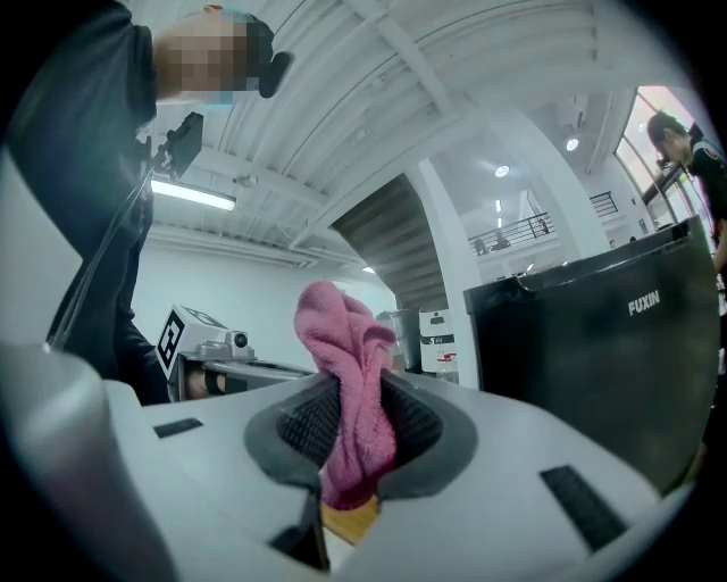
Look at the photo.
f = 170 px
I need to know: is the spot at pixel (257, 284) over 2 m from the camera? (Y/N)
Y
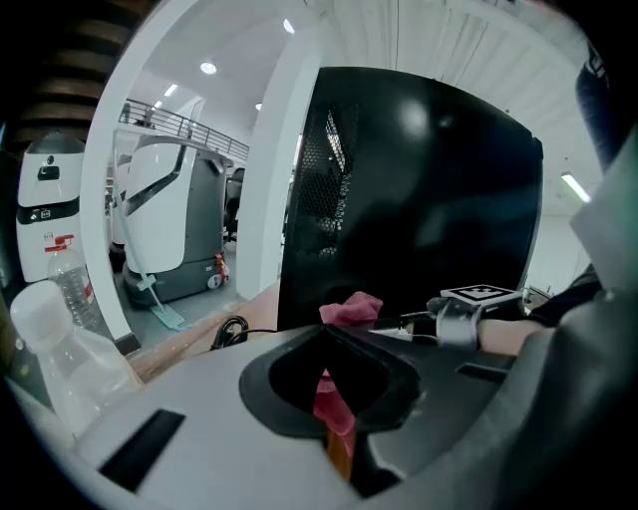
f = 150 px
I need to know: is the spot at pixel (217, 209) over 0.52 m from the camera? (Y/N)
Y
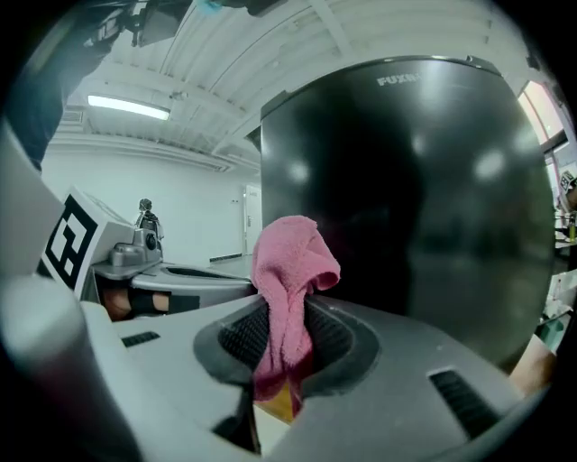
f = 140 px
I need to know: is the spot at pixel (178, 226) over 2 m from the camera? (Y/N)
Y
